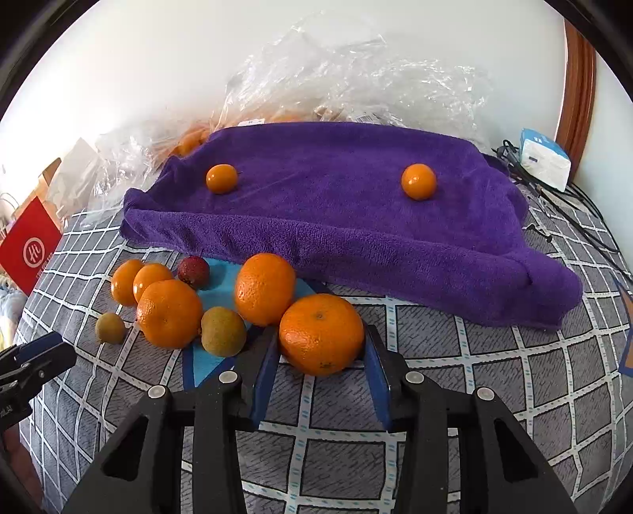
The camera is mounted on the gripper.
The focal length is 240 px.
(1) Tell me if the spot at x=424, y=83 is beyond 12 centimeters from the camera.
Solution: yes
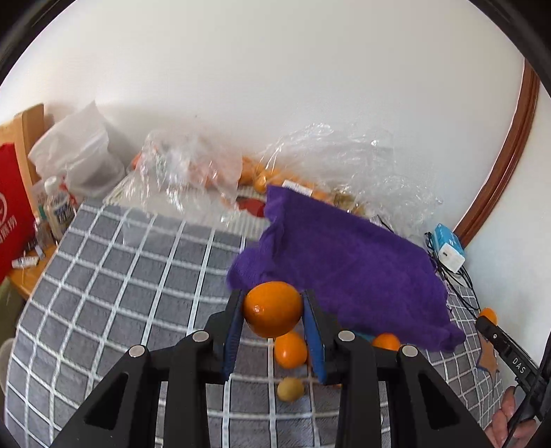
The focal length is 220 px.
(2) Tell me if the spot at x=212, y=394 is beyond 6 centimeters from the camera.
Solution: yes
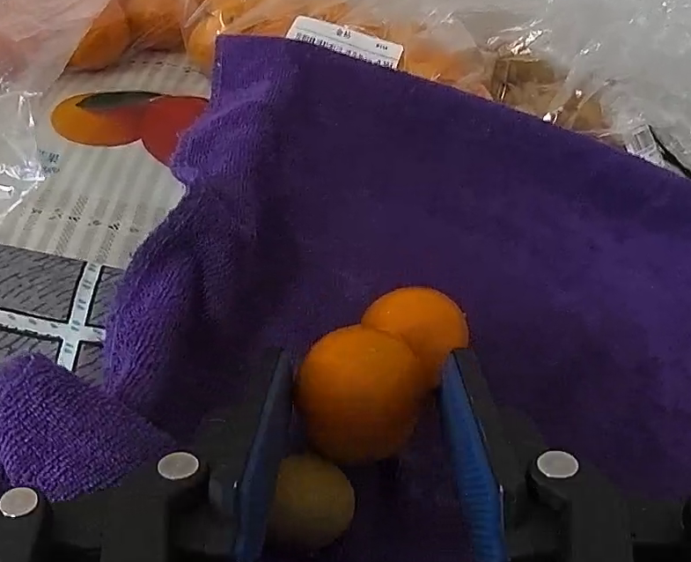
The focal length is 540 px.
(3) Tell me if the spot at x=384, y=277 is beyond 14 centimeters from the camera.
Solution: yes
